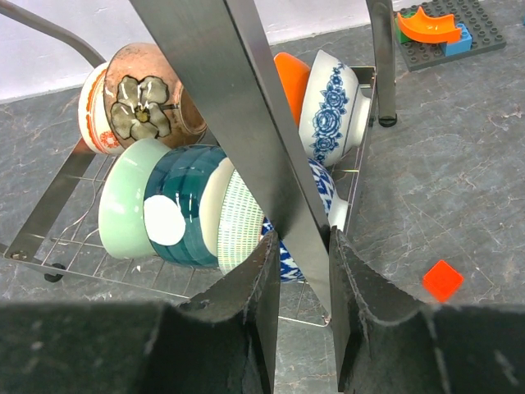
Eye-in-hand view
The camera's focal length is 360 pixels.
I'd like to know the width of the red block. Reply in plain English.
It measures about 28 mm.
What distance separates the red block from the camera? Reply in plain English.
Roughly 310 mm from the viewpoint.
What is the true 3D distance from the red block @ 442,280 to the pale green bowl @ 123,209? Reply in plain English.
That's roughly 274 mm.
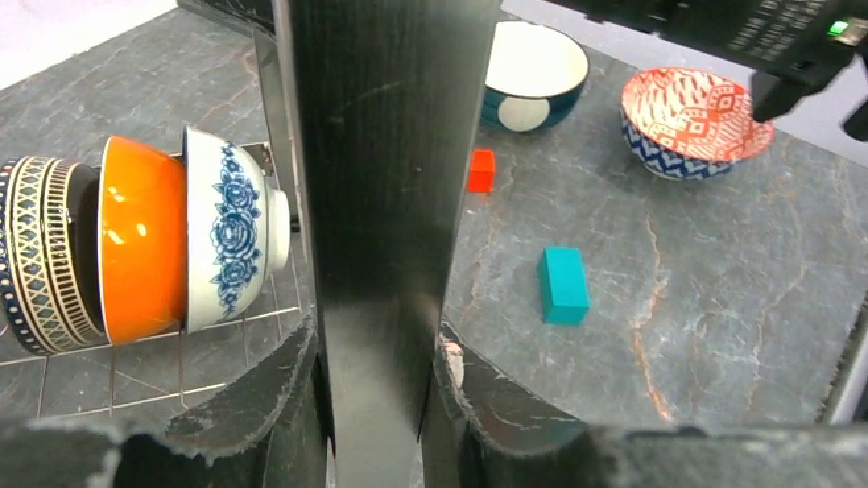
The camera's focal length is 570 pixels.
I'd like to know the width of the small block. Reply in plain English.
It measures about 30 mm.
What distance separates the plain orange bowl @ 143,240 from the camera? Reply in plain English.
Roughly 270 mm from the viewpoint.
What is the true 3D distance from the plain orange bowl @ 143,240 to the dish rack @ 112,405? Reply in plain English.
That's roughly 145 mm.
